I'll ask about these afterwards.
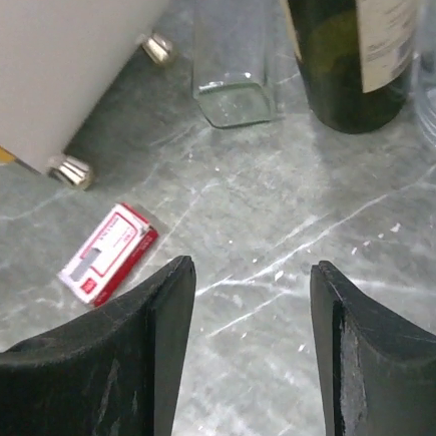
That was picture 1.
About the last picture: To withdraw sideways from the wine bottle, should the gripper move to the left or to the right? Left.
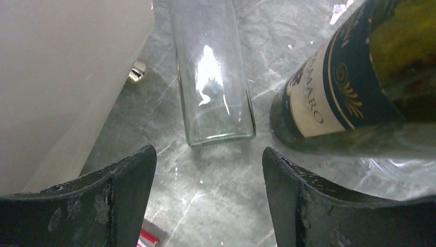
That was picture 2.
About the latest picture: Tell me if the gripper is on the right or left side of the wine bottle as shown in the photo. Left.
